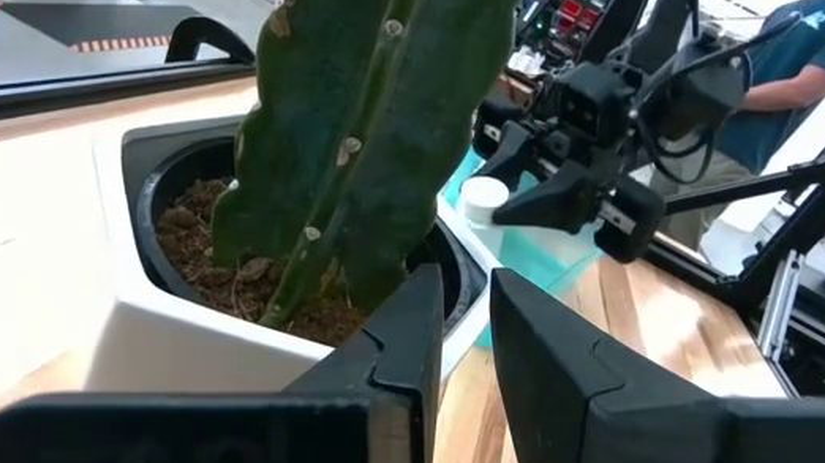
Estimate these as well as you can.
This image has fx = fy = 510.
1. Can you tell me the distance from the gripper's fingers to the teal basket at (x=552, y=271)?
33.5 cm
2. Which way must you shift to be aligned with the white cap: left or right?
right
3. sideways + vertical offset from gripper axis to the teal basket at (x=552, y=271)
9.6 cm to the right, then 14.3 cm down
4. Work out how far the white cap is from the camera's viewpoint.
38.8 cm
